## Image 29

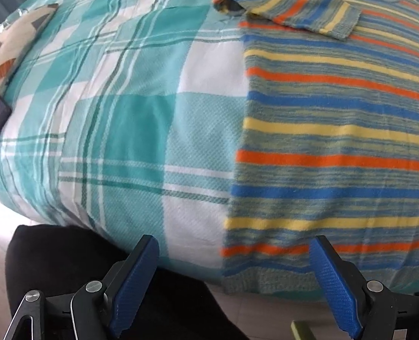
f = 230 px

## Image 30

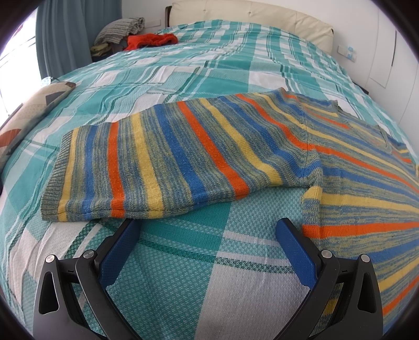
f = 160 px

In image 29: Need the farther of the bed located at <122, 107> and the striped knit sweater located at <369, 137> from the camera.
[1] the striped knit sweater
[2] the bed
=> 2
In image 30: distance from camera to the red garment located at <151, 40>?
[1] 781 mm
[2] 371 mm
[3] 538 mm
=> 1
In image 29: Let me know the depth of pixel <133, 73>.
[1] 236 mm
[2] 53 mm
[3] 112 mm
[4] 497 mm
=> 1
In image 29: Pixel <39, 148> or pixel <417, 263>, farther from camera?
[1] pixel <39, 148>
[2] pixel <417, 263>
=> 1
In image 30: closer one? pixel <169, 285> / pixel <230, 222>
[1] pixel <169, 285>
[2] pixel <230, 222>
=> 1
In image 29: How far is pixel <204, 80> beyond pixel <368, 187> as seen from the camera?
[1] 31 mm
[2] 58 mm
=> 2
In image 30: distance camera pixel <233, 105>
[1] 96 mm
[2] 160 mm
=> 2
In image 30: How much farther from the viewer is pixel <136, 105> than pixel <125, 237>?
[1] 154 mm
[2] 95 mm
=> 2
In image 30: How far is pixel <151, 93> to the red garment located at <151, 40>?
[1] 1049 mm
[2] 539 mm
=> 1
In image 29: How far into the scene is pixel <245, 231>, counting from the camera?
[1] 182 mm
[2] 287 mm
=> 1
